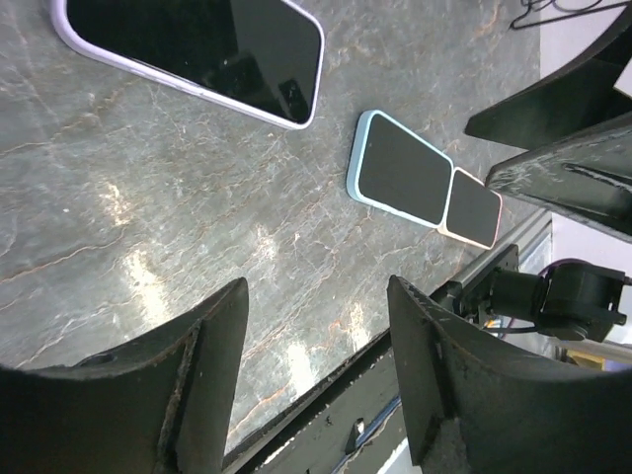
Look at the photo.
Looking at the image, how far left or right of the fingertips is the phone near x=400, y=175, in mm? Answer in a sentence.
That's 72 mm to the right.
Give the along-axis distance from the fingertip plane to the phone near x=400, y=175. (Unit: mm) Tell me briefly.
About 182 mm along the axis.
